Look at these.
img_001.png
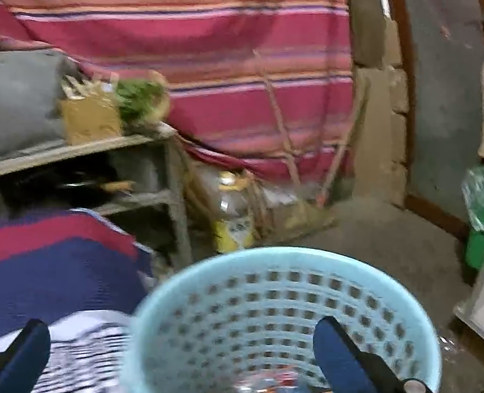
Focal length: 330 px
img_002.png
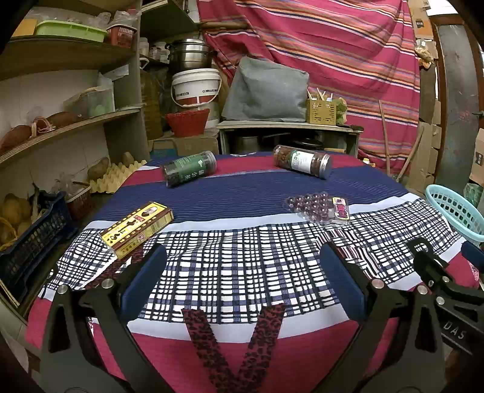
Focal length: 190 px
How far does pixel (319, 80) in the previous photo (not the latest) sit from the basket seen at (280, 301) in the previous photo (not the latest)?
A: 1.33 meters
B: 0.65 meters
A: 1.33 meters
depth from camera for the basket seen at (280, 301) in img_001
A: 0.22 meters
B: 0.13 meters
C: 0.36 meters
C: 0.36 meters
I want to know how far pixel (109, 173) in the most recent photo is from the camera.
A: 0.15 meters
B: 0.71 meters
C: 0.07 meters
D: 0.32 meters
B: 0.71 meters
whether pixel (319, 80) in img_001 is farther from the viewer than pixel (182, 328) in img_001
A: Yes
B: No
A: Yes
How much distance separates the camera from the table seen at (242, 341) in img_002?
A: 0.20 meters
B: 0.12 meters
B: 0.12 meters
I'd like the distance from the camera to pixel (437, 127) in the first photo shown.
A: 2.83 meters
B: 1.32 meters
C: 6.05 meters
B: 1.32 meters
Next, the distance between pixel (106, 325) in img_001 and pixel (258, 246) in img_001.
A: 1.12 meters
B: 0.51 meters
A: 1.12 meters
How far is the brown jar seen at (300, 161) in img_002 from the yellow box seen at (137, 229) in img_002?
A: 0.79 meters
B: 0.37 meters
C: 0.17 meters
B: 0.37 meters
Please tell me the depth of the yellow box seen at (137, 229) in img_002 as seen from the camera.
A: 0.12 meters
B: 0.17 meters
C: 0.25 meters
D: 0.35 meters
C: 0.25 meters
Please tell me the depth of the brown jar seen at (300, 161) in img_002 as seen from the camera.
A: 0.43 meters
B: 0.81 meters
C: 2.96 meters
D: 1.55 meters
A: 0.43 meters
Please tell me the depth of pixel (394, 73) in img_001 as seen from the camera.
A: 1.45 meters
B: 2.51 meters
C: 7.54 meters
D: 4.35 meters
A: 1.45 meters
